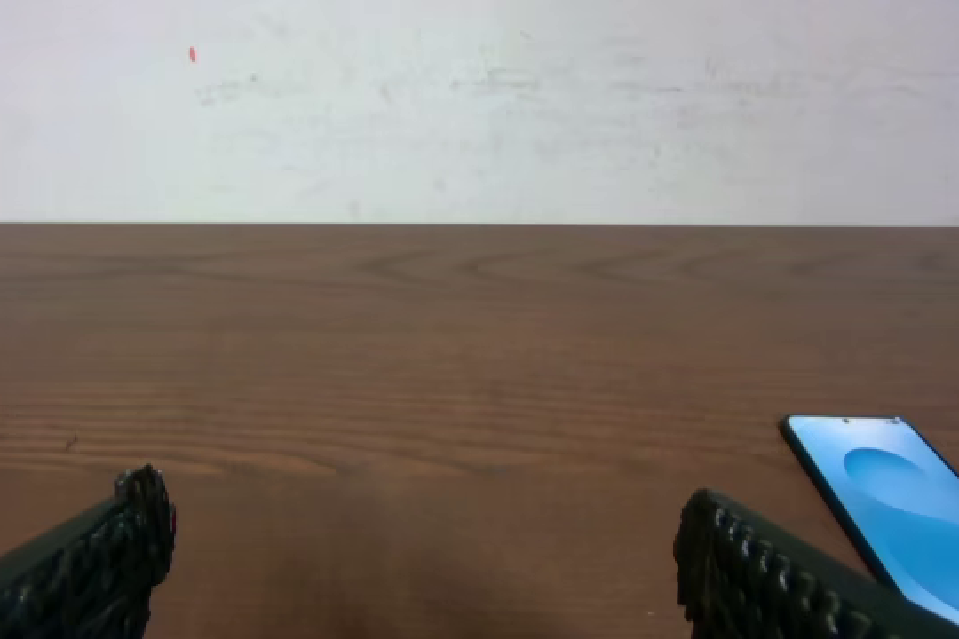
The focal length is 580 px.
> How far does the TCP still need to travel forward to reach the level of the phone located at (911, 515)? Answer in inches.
About 5.9 inches, forward only.
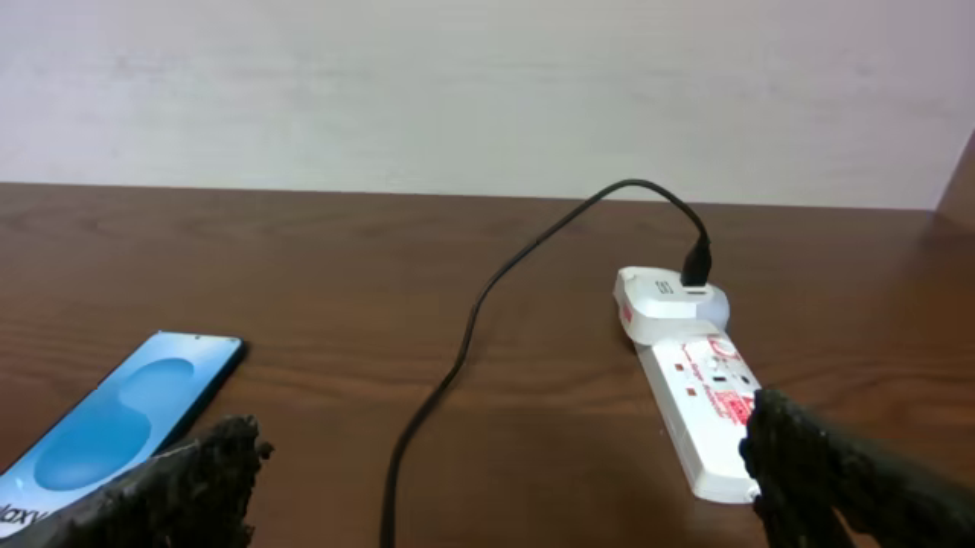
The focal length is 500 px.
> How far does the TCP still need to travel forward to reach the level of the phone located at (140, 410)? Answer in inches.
About 6.5 inches, forward only.
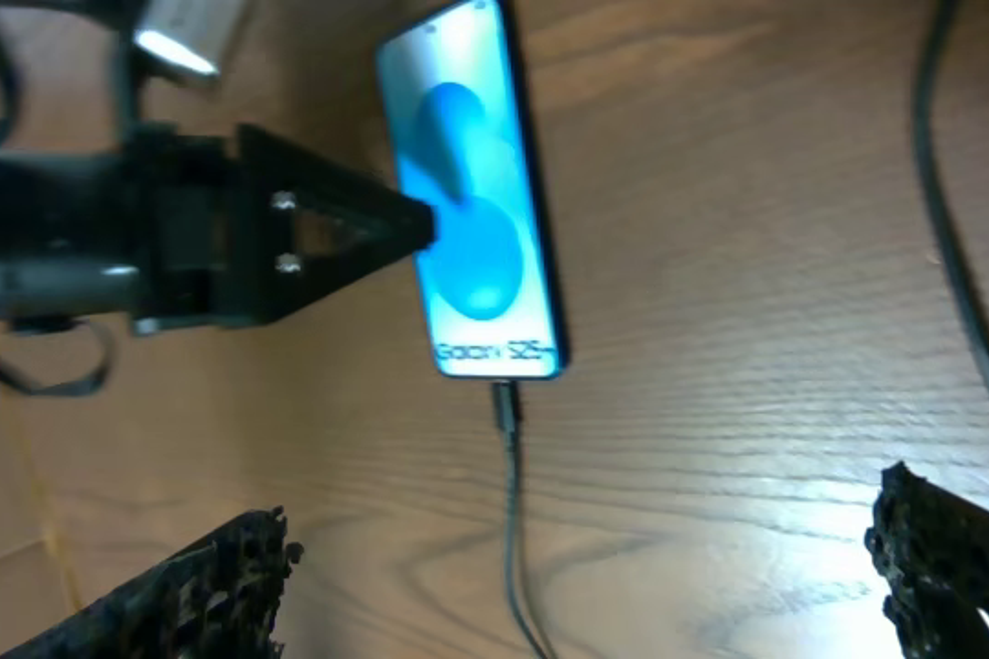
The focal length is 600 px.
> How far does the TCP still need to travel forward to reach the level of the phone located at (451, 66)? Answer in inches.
About 7.8 inches, forward only.
